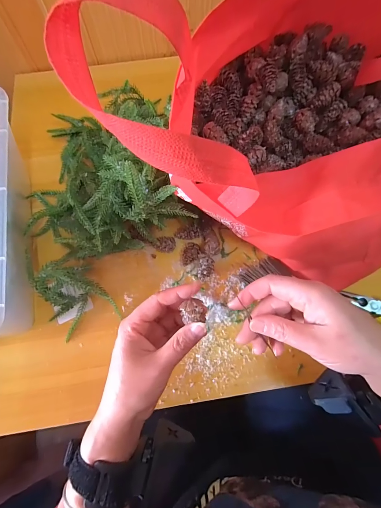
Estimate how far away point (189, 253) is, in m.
0.370
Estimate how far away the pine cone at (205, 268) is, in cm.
37.2
